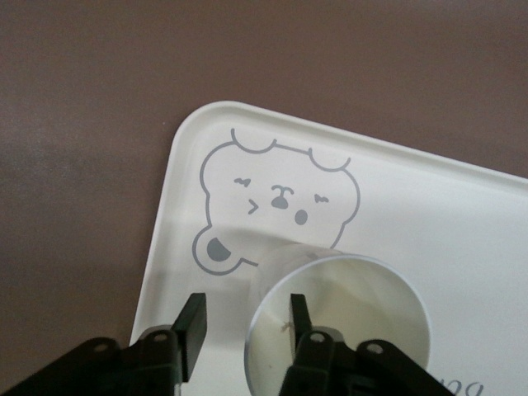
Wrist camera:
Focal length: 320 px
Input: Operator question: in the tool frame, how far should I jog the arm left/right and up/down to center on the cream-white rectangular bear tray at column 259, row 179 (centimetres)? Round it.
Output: 1 cm right; 7 cm up.
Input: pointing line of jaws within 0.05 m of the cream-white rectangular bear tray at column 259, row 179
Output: Nope.
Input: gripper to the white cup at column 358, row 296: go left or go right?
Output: Right.
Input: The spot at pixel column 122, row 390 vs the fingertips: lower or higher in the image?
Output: Lower.
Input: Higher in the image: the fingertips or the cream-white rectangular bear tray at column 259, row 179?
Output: The cream-white rectangular bear tray at column 259, row 179.
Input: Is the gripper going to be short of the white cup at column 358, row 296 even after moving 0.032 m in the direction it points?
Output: Nope.
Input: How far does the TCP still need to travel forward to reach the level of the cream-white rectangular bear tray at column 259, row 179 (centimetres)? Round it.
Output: About 4 cm.
